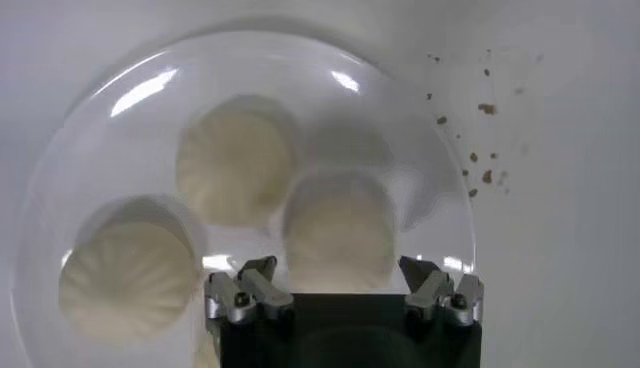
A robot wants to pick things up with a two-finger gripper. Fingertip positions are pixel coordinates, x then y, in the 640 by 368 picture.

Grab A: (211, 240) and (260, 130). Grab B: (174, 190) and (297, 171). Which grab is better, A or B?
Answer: B

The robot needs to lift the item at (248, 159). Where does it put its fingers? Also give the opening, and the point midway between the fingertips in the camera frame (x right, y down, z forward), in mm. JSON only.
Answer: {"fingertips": [[169, 176], [296, 176]], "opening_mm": 90, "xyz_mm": [-65, -6, 236]}

